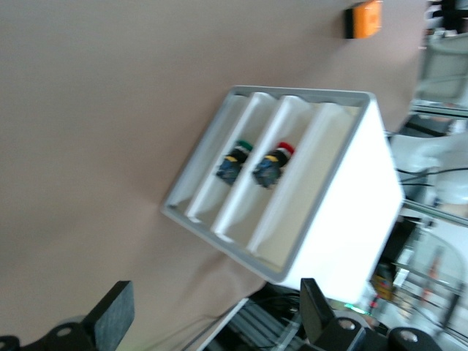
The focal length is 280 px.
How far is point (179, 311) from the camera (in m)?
0.656
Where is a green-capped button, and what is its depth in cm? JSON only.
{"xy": [235, 160], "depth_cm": 48.1}
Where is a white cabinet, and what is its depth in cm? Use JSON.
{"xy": [351, 212], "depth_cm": 42.2}
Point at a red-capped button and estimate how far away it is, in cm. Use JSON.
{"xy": [277, 160], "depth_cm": 45.1}
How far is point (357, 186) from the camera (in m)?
0.410
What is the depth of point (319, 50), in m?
0.741
